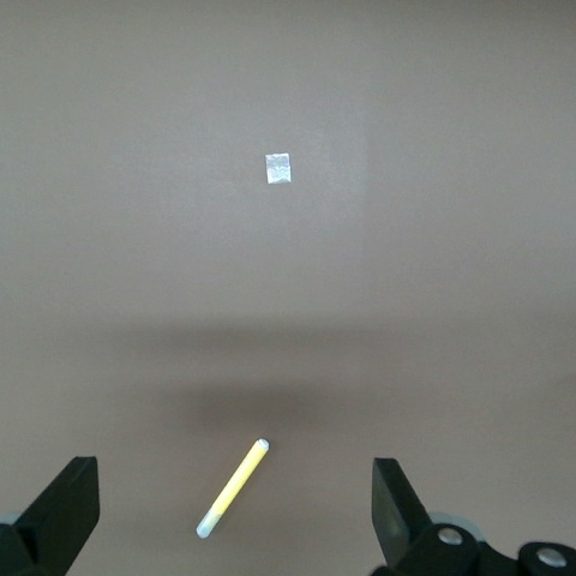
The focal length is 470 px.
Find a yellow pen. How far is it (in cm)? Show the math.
Pixel: (233, 489)
Edge pixels: (199, 536), (265, 440)
Apparent size = √((265 - 199)² + (536 - 440)²) = 116 px
Real size ≈ 13.5 cm
Depth = focal length · real size / apparent size = 470 · 13.5 / 116 = 54.7 cm
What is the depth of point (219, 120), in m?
0.481
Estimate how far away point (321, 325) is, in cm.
50.7
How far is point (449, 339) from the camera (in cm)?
50.8
